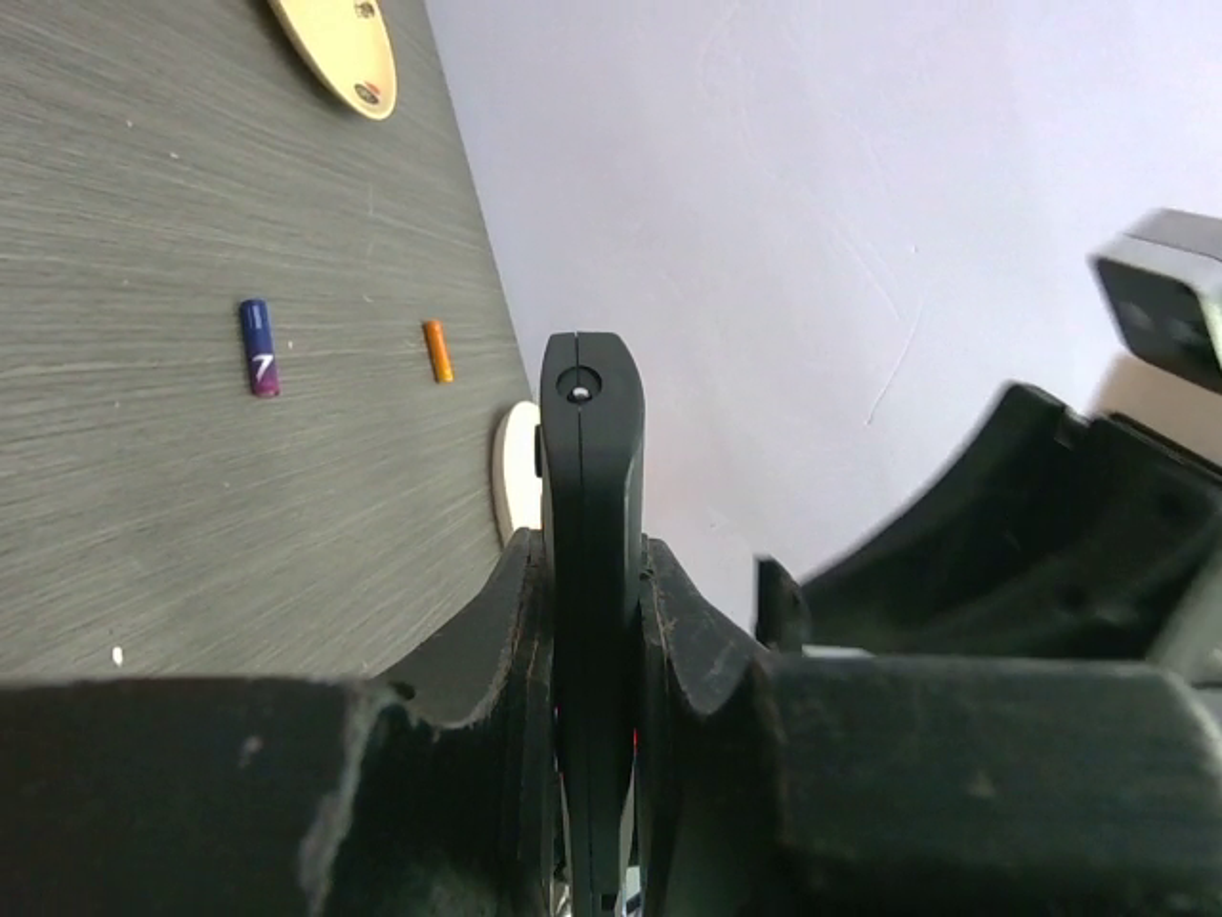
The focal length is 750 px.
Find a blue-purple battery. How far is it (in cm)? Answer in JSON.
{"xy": [256, 323], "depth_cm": 32.5}
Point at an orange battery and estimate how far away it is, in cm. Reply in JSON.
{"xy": [434, 339], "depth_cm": 51.5}
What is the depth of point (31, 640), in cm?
20.5
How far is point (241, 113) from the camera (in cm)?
36.4
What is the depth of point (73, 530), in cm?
22.6
